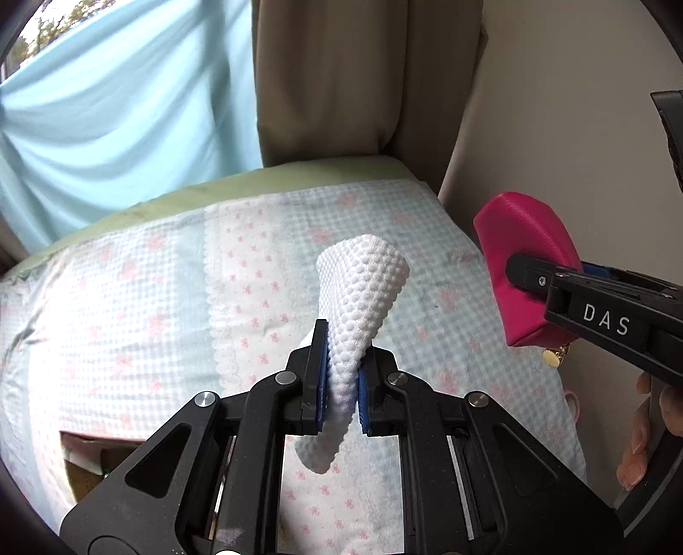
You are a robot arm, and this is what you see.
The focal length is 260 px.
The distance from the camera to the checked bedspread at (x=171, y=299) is 17.0 in.
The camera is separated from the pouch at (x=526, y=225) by 5.0 in.
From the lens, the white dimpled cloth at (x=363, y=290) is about 4.2 in away.
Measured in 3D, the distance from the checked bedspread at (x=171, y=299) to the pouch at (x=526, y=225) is 21.5 in.
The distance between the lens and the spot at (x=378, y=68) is 18.2 in.
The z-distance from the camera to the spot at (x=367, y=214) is 23.0 in.
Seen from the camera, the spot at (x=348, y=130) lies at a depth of 24.2 in.
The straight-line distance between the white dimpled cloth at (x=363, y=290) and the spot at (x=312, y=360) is 1.4 in.
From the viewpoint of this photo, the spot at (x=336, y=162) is 27.3 in away.
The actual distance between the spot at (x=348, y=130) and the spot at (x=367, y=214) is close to 9.2 in.
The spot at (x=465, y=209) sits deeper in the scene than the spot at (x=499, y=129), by 8.7 in.
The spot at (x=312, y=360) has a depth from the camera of 3.3 in.
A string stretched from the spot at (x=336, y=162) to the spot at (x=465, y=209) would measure 15.7 in.
